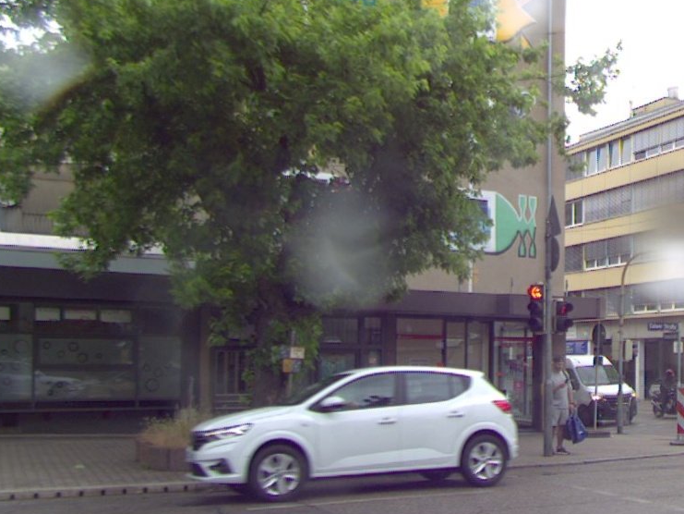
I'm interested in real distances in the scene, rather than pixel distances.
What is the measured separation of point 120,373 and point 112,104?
26.4 ft

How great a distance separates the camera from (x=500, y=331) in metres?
24.8

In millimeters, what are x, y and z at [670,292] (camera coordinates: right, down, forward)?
(18626, 1819, 49508)

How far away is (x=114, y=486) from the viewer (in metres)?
12.2

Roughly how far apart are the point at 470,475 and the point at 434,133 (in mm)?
5096

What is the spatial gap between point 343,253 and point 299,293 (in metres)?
0.99

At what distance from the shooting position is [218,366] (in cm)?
2249

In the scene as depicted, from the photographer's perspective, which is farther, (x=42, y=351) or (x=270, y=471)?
(x=42, y=351)

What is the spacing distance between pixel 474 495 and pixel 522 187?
603 inches

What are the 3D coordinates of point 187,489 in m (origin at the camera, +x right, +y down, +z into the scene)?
(-1.82, 2.71, 11.41)

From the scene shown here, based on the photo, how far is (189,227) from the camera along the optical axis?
47.2ft

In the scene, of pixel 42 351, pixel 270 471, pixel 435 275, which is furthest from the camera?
pixel 435 275

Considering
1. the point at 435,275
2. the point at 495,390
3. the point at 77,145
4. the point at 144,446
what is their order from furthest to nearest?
the point at 435,275 > the point at 144,446 > the point at 77,145 > the point at 495,390

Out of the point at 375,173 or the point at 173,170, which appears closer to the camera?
the point at 173,170

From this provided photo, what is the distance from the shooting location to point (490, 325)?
2477 centimetres

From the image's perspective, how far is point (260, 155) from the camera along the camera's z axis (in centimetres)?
1419

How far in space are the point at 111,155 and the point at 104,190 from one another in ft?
1.84

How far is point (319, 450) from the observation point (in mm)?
10725

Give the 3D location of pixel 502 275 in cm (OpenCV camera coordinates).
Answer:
(442, 48, 2486)

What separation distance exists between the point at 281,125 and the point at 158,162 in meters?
2.76

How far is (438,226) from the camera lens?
1547 centimetres

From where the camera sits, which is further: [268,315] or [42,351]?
[42,351]

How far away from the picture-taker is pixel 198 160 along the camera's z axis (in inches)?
567
